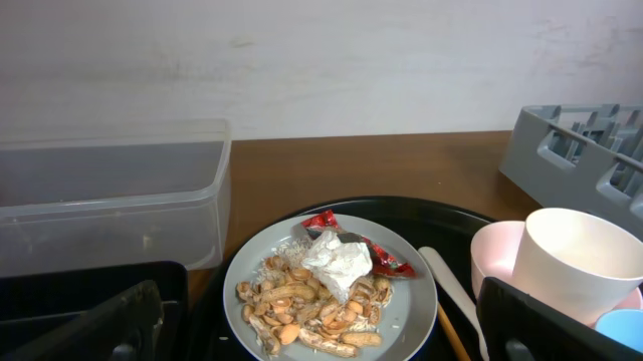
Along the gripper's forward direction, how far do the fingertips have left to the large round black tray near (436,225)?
That'd be 257 mm.
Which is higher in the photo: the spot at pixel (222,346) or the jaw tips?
The jaw tips are higher in the photo.
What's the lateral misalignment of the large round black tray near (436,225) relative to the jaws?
137 mm right to line up with the large round black tray near (436,225).
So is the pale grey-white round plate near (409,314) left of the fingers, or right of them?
Going by the photo, right.
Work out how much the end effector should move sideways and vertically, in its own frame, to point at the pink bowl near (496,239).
In the tool frame, pointing the fingers straight at the pink bowl near (496,239) calls for a shift of 164 mm right and 111 mm down.
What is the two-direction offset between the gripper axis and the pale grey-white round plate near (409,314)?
Aligning the claw with the pale grey-white round plate near (409,314) in the tool frame takes 75 mm right and 153 mm down.
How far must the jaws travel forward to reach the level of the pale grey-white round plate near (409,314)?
129 mm more.
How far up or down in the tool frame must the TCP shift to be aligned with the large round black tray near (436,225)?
The TCP, moving up or down in the gripper's frame to center on the large round black tray near (436,225), needs to go 147 mm down.
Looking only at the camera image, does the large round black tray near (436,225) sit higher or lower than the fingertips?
The large round black tray near (436,225) is higher in the camera image.
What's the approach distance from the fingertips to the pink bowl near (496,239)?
About 180 mm.
